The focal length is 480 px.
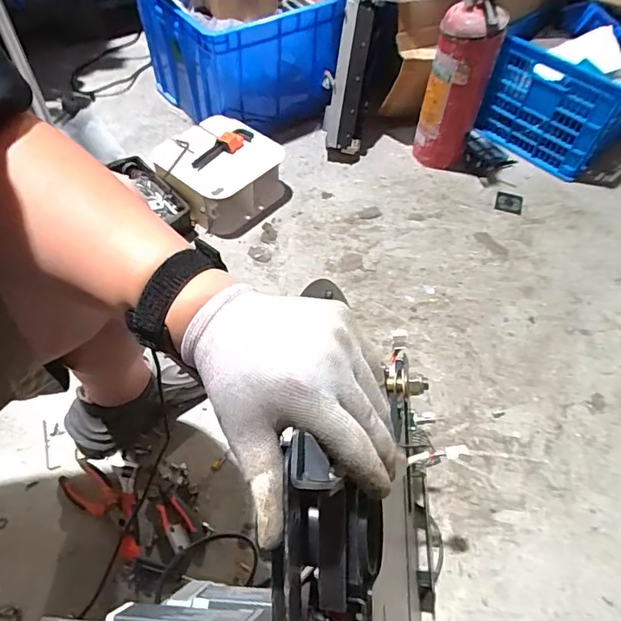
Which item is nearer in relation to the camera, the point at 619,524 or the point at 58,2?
the point at 619,524

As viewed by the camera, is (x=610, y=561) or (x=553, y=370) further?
(x=553, y=370)

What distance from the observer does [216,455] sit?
807mm

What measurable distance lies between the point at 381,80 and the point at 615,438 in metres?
0.969

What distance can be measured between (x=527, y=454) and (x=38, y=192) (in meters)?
0.825

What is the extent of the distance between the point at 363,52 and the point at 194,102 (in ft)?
1.551

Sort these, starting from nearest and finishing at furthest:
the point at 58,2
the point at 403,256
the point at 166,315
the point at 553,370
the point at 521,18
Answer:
1. the point at 166,315
2. the point at 553,370
3. the point at 403,256
4. the point at 521,18
5. the point at 58,2

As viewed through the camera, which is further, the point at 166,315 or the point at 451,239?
the point at 451,239

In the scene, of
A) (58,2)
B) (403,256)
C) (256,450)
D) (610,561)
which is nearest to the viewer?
(256,450)

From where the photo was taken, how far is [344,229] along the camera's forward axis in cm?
115.1

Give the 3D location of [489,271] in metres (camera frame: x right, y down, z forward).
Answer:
(0.405, -0.089, 1.089)

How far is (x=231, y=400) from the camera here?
10.68 inches

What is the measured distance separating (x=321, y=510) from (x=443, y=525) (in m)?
0.543

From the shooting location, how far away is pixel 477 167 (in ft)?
4.194

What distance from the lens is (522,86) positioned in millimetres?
1268

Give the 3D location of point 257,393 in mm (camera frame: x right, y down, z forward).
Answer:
(-28, 45, 260)

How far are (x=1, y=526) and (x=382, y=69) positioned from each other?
1.239 meters

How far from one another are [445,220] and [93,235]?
3.321 ft

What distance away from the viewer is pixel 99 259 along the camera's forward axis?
309 millimetres

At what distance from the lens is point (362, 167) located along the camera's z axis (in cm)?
130.0

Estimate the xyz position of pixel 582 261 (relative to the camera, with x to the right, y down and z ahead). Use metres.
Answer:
(0.622, -0.111, 1.099)

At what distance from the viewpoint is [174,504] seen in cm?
74.0

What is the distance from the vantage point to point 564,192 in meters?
1.241
